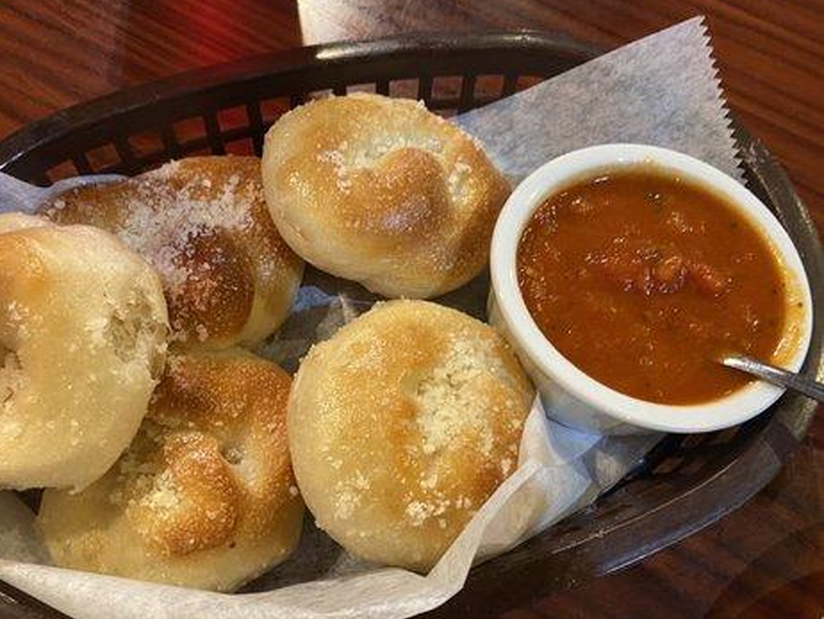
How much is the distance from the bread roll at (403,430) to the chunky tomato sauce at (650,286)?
Approximately 7.4 centimetres.
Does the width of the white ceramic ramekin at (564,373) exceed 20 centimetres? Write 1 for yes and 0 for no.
0
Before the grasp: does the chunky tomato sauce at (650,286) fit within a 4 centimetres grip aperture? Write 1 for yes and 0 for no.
0
